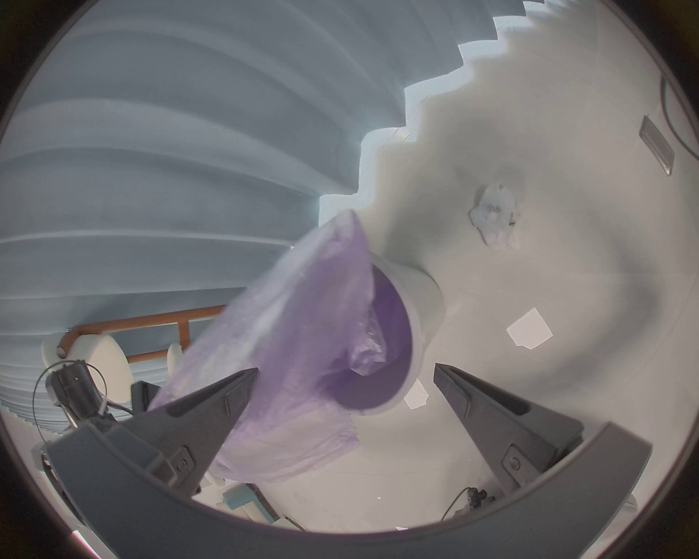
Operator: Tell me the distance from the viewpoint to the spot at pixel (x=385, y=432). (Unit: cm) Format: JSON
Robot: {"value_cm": 47.2}
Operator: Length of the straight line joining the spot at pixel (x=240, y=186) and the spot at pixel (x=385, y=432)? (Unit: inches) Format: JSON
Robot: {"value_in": 30.3}
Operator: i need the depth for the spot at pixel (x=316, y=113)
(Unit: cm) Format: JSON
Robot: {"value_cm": 31.9}
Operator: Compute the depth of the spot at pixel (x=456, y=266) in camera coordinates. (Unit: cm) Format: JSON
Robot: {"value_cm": 36.1}
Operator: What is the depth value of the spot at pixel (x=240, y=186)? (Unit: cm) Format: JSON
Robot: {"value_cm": 36.6}
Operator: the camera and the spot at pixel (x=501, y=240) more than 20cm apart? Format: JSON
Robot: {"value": true}
